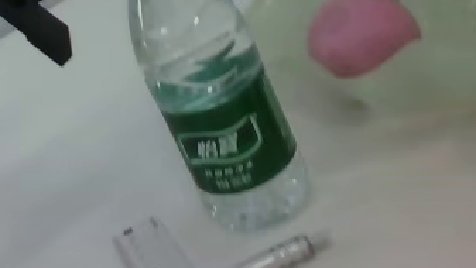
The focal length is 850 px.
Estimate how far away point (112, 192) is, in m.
0.554
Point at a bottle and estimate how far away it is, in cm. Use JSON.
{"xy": [215, 98], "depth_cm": 42.2}
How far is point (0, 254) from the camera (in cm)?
54.3
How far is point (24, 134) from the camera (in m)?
0.690
